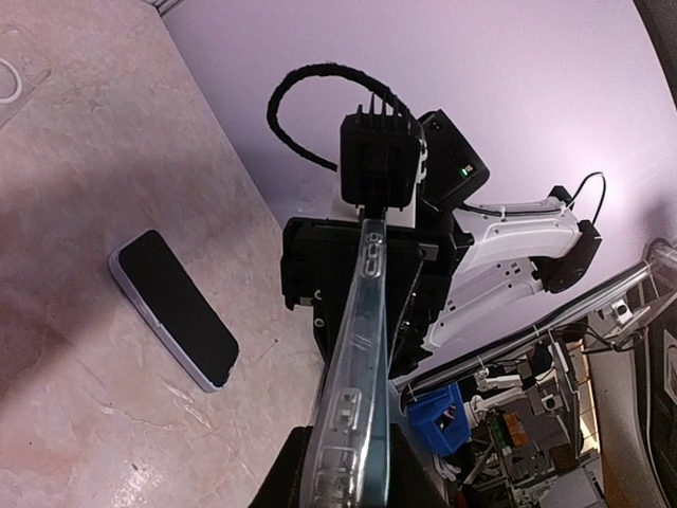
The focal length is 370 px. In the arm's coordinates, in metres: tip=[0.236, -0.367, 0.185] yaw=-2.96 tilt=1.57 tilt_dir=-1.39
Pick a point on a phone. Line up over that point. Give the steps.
Phone: at (153, 279)
Going straight down, the gripper lands at: (60, 497)
Offset right in the picture: about -0.028 m, ignoring height (the point only appears right of the landing spot because of the viewpoint)
Offset up in the picture: about 0.188 m
Picture right, in the arm's axes = (cos(yaw), sin(yaw)) = (cos(-2.96), sin(-2.96)) = (-0.984, -0.181)
Picture up, in the arm's axes = (-sin(yaw), cos(yaw)) = (0.181, -0.984)
Move = offset right * picture right + offset up * picture up = -0.028 * (-0.984, -0.181) + 0.188 * (0.181, -0.984) = (0.062, -0.180) m
Target = tip + move = (0.236, -0.367) + (0.062, -0.180) = (0.298, -0.547) m
Distance to move = sqrt(0.062^2 + (-0.180)^2) = 0.190 m
Lined up already (within 0.02 m)? 0.190 >= 0.02, so no
